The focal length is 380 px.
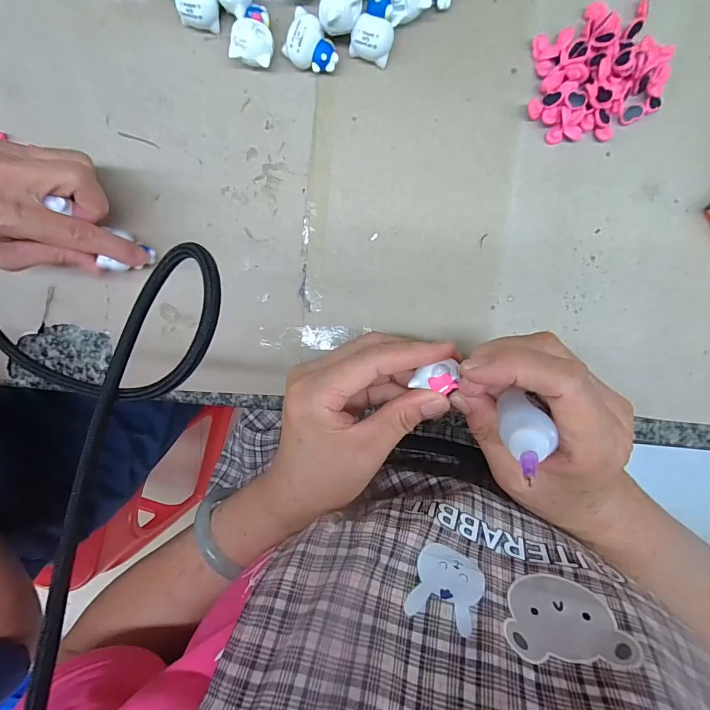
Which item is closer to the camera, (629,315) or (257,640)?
(257,640)

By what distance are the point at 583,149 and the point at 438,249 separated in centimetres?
10.6

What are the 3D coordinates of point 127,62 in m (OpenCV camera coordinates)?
(-0.154, -0.196, 0.259)

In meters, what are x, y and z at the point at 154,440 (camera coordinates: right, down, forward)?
(-0.267, 0.113, 0.488)

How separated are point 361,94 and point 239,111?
3.20 inches

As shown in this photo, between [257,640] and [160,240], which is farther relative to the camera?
[160,240]

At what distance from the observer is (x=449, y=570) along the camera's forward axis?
0.186m

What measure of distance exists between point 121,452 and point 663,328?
1.794ft

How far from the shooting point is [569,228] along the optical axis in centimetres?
26.3

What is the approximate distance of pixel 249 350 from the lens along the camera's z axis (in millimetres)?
278

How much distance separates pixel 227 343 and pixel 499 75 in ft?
0.816

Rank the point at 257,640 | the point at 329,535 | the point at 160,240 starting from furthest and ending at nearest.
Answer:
the point at 160,240 → the point at 329,535 → the point at 257,640

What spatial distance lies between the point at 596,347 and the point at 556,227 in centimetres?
8.6

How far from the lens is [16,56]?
256 millimetres

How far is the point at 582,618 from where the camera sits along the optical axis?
17.2 centimetres

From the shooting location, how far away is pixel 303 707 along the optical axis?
0.140 m

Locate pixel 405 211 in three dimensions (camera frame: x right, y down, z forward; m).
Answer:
(0.032, -0.095, 0.263)

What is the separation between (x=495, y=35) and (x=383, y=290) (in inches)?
6.59

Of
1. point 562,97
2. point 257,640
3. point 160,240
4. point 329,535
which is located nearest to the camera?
point 257,640

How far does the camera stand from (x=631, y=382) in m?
0.274

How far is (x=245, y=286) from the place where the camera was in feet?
0.890

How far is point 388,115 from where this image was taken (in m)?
0.257

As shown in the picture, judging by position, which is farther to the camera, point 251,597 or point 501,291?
point 501,291
